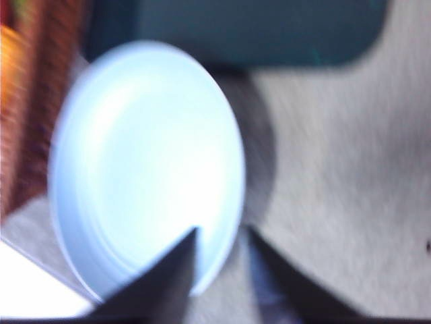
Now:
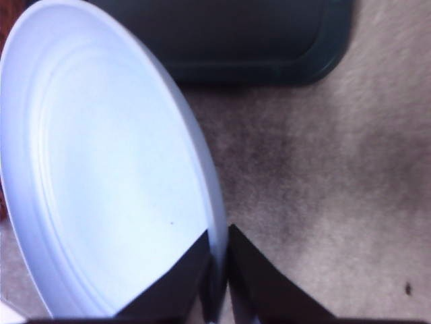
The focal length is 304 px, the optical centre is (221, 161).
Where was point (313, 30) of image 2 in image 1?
[351, 15]
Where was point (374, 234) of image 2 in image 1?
[398, 198]
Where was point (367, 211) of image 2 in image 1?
[393, 177]
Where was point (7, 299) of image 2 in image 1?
[43, 262]
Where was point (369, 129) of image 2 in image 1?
[398, 104]
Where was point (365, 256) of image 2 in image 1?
[389, 218]
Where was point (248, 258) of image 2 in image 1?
on the gripper
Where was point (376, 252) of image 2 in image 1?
[400, 213]
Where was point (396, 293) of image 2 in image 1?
[417, 250]
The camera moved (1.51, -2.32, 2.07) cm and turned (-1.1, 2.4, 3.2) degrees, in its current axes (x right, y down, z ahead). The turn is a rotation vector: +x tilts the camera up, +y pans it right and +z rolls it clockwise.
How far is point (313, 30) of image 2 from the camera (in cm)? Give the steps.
Match in image 1: (351, 15)
Lens distortion: small
Corrected for the turn = (351, 15) rotated by (1.1, -2.4, -3.2) degrees = (329, 4)
Parallax in y = 4 - 30 = -26 px
Pixels from centre = 4 - 161 = -157 px
Depth = (focal length * move down - pixels from centre * move ahead) / parallax = (304 * (-2.32) - (-157) * 2.07) / (-26) = (-705.28 - (-324.99)) / (-26) = -380.29 / (-26) = 14.6 cm
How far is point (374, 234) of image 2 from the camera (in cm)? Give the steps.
Match in image 1: (398, 198)
Lens distortion: small
Corrected for the turn = (398, 198) rotated by (1.1, -2.4, -3.2) degrees = (383, 182)
Parallax in y = 182 - 234 = -52 px
Pixels from centre = 182 - 161 = 21 px
Depth = (focal length * move down - pixels from centre * move ahead) / parallax = (304 * (-2.32) - 21 * 2.07) / (-52) = (-705.28 - 43.47) / (-52) = -748.75 / (-52) = 14.4 cm
